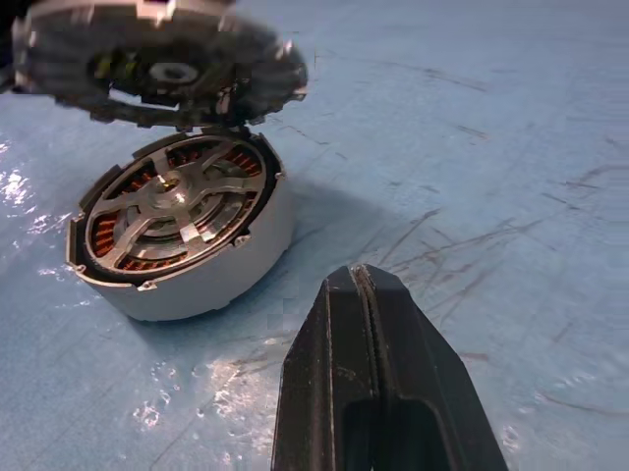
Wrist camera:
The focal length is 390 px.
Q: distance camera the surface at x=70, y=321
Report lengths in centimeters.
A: About 17.2 cm from the camera.
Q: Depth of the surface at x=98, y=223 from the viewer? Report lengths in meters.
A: 0.165 m, roughly.
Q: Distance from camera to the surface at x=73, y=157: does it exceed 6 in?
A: Yes.
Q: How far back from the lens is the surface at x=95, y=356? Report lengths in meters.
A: I'd estimate 0.156 m.
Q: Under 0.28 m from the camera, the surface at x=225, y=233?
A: Yes.
